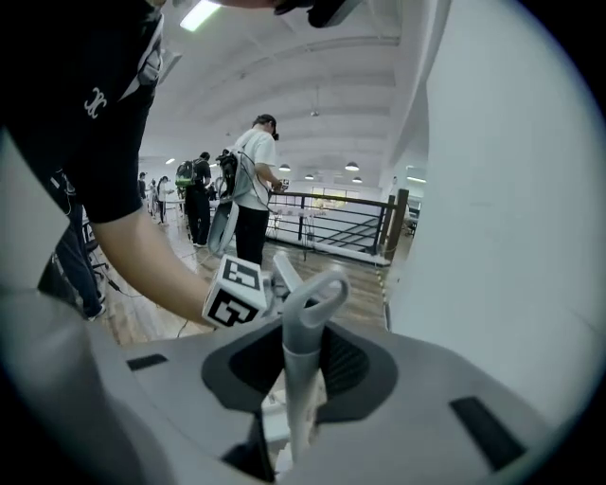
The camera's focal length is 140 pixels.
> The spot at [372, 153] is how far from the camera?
380 cm
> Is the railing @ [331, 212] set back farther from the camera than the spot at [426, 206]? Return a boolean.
True
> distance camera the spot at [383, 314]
119 cm
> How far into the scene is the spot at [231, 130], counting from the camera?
351 cm
